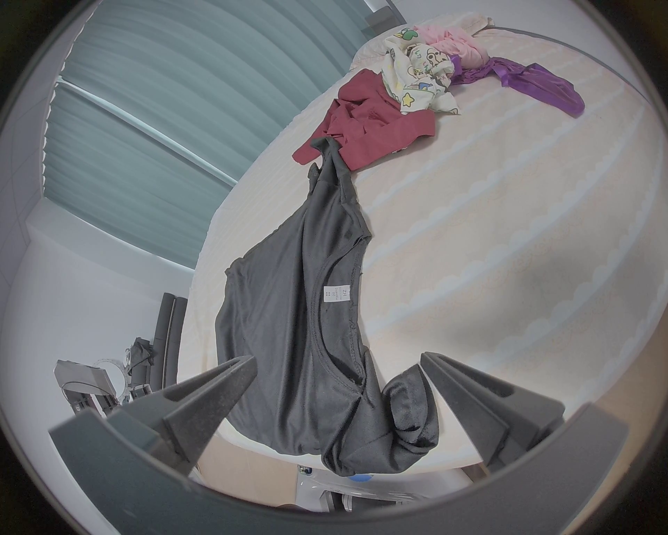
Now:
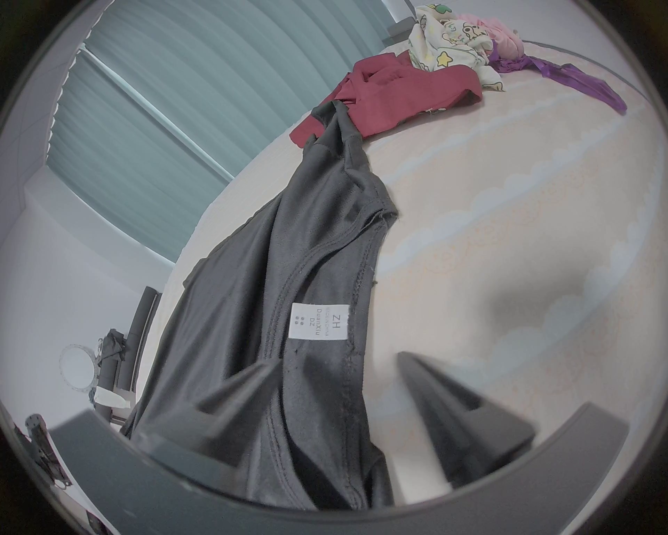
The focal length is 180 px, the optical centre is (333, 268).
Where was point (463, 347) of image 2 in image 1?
[398, 298]
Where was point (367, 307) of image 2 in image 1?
[358, 285]
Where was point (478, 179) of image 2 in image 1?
[416, 211]
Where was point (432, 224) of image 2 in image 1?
[388, 241]
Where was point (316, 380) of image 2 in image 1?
[338, 320]
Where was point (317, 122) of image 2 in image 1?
[314, 149]
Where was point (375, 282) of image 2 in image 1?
[361, 273]
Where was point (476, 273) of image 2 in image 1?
[405, 266]
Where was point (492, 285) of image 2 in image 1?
[412, 271]
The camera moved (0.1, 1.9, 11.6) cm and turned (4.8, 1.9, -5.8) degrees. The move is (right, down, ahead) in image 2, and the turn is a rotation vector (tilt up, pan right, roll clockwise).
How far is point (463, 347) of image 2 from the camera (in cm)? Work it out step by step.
Match in image 1: (398, 298)
Lens distortion: too large to triangulate
Depth: about 6.4 cm
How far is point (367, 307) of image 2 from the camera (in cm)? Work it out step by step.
Match in image 1: (358, 285)
Lens distortion: small
With the camera's turn undone = (358, 285) rotated by (-4.8, -1.9, 5.8) degrees = (350, 302)
Disparity in x = 350 - 367 = -17 px
Pixels from centre = 350 - 333 = 17 px
Depth = (focal length * move right - pixels from centre * move ahead) / disparity = (180 * 0.1 - 17 * 11.6) / (-17) = (18 - 197.2) / (-17) = -179.2 / (-17) = 10.5 cm
